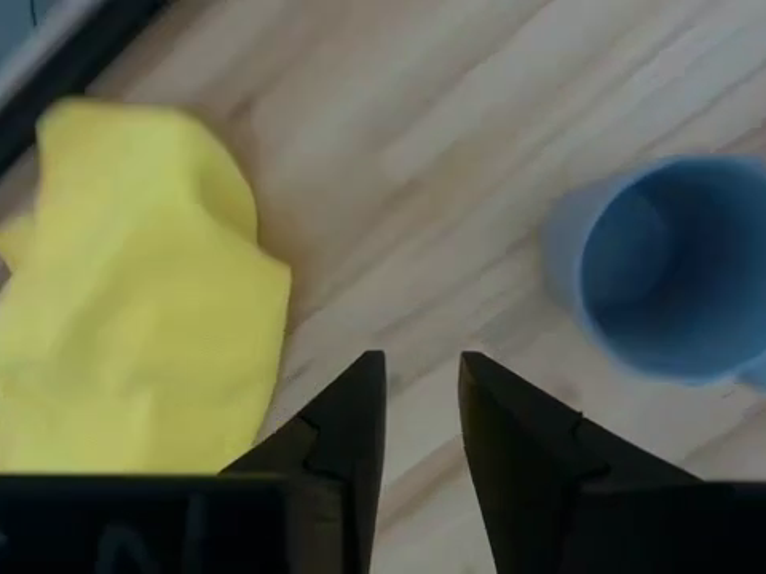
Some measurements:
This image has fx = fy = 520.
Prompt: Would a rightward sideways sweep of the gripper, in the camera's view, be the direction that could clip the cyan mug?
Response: Yes

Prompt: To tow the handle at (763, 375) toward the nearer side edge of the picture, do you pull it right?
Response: Yes

